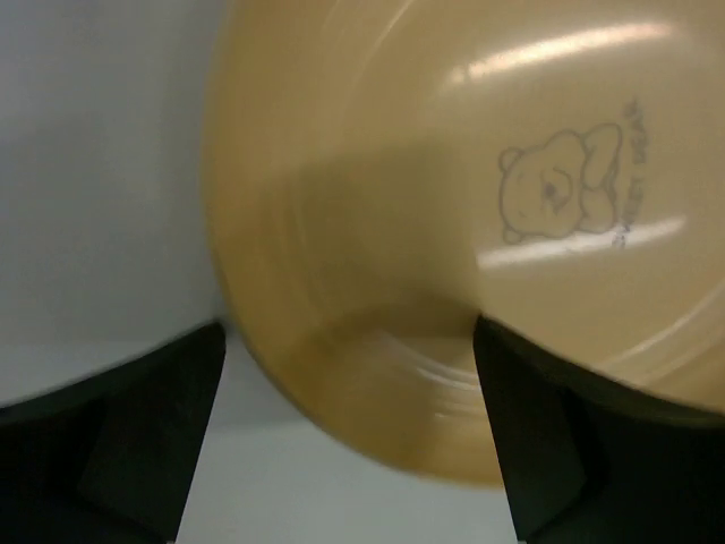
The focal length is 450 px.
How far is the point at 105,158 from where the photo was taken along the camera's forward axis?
0.401 feet

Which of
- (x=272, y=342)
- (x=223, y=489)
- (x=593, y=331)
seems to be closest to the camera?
(x=272, y=342)

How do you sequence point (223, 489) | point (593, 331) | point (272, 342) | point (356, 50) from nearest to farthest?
1. point (356, 50)
2. point (272, 342)
3. point (593, 331)
4. point (223, 489)

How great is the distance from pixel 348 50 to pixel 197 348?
0.291 ft

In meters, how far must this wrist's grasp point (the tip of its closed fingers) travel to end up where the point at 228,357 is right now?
0.043

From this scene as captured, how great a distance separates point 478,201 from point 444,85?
3.4 centimetres

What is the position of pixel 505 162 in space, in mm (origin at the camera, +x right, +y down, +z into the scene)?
(39, -31, 124)

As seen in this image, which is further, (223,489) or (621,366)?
(223,489)

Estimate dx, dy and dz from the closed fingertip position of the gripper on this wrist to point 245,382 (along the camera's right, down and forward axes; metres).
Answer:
(-0.037, 0.021, 0.010)

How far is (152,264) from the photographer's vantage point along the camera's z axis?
137 mm

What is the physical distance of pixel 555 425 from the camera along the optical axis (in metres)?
0.083

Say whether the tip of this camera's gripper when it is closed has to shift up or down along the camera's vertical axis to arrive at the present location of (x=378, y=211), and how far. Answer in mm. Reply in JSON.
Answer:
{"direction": "up", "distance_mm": 36}

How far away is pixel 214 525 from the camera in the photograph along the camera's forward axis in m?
0.193

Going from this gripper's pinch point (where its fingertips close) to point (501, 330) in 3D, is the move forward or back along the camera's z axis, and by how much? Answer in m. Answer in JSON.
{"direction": "back", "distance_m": 0.023}

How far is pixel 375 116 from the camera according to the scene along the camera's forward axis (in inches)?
4.54

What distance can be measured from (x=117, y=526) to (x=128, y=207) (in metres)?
0.083

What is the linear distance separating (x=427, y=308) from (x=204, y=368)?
0.071 m

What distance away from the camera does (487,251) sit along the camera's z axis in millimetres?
136

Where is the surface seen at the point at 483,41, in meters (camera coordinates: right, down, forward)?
(0.029, -0.057, 0.109)

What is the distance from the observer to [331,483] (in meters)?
0.184

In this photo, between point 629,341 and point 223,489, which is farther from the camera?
point 223,489

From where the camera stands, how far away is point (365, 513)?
19.4 cm

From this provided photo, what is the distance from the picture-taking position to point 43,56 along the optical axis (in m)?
0.111

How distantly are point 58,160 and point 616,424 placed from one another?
145 millimetres

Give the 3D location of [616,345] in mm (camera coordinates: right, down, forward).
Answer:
(87, 25, 154)

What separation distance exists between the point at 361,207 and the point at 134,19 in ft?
0.241
